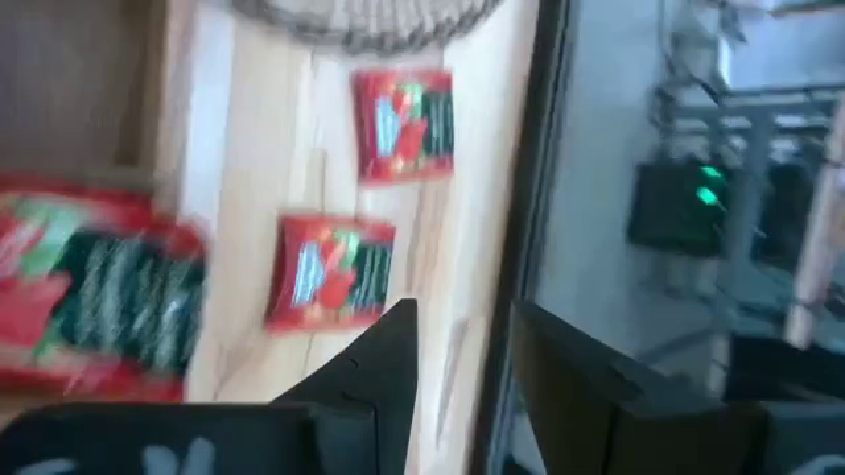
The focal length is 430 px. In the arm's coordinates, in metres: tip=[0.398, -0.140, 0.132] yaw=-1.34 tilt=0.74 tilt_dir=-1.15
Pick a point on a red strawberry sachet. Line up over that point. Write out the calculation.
Red strawberry sachet: pixel (336, 250)
Spot straight below the gripper: (252, 228)
Gap right in the image ≈ 0.044 m
Gap up in the image ≈ -0.018 m
Image right, in the arm's axes = (cos(yaw), sin(yaw)) = (cos(-1.34), sin(-1.34)) = (0.229, -0.973)
Image up, in the arm's axes = (-sin(yaw), cos(yaw)) = (0.973, 0.229)
Move = gap right × image right + gap up × image up = 0.044 × (0.229, -0.973) + (-0.018) × (0.973, 0.229) = (-0.007, -0.047) m
Goal = tip + move = (0.398, -0.140) + (-0.007, -0.047) = (0.391, -0.187) m
Distance to move = √((-0.007)² + (-0.047)²) = 0.048 m
Lined up to begin with (within 0.02 m)? 0.048 ≥ 0.02, so no
